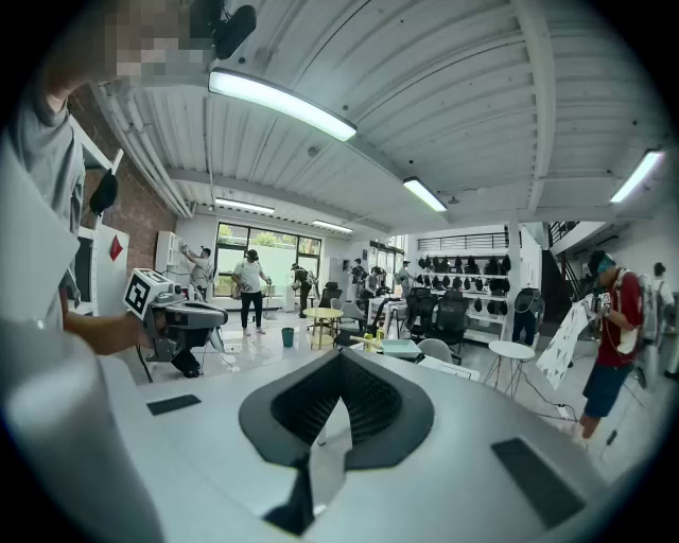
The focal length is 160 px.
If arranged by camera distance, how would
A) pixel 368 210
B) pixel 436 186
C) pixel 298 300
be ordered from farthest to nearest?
pixel 298 300 > pixel 368 210 > pixel 436 186

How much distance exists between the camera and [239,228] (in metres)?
4.389

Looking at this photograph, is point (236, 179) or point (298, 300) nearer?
point (236, 179)

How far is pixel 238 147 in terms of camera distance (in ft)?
5.425

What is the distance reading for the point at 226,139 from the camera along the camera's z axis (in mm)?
1444

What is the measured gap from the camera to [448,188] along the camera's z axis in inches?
91.22

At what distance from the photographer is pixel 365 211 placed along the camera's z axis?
3.904m

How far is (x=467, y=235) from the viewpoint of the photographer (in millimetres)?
7177

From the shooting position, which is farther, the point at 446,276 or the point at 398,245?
the point at 398,245

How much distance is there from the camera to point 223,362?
1728 millimetres

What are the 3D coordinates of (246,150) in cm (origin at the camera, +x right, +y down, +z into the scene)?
(-129.3, -165.4, 171.9)

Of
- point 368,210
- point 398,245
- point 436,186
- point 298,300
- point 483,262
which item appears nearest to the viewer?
point 436,186

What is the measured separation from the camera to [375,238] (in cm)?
543.4

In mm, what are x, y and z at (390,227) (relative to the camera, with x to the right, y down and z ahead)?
(1621, -1358, 4923)

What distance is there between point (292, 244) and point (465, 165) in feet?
16.762

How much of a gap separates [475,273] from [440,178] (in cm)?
200.8

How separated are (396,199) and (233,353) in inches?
159.17

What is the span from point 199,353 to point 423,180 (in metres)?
4.409

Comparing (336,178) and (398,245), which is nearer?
(336,178)

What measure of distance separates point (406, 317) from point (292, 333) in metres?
2.079

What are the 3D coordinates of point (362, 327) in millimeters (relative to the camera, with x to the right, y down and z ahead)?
(342, 897, 2405)

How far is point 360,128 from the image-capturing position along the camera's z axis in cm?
143.5

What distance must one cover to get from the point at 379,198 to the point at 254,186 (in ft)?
8.191
